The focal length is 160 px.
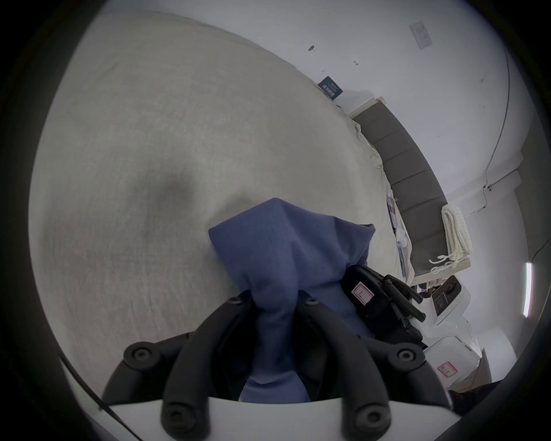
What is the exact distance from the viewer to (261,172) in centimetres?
16.7

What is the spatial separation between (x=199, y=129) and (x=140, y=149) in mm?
61

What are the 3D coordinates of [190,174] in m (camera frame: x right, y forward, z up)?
(-0.067, 0.113, 0.037)

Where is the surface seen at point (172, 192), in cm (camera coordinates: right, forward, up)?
(-7.4, 10.0, 2.0)

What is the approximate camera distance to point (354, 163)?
17.59 inches

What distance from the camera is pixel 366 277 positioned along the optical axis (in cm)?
14.3

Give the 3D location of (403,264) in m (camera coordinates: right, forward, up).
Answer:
(0.547, 0.541, -0.185)

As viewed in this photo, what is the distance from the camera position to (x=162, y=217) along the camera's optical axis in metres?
0.091

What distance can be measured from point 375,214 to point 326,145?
10.17 inches

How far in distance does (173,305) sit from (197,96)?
206mm

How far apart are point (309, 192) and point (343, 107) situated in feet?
3.981

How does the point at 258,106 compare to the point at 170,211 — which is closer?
the point at 170,211

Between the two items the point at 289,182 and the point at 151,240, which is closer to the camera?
the point at 151,240

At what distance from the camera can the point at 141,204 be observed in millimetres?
83

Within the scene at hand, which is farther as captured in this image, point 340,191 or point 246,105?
point 340,191

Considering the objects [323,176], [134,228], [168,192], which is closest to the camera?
[134,228]

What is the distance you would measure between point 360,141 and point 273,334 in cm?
88.0

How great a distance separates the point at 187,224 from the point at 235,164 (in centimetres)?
7.5

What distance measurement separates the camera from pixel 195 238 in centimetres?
10.3

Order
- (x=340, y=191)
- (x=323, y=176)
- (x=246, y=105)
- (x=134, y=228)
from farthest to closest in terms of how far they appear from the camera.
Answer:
1. (x=340, y=191)
2. (x=323, y=176)
3. (x=246, y=105)
4. (x=134, y=228)

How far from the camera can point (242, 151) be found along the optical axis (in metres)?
0.158

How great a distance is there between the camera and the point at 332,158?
32.8cm

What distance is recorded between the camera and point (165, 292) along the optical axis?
7.9cm
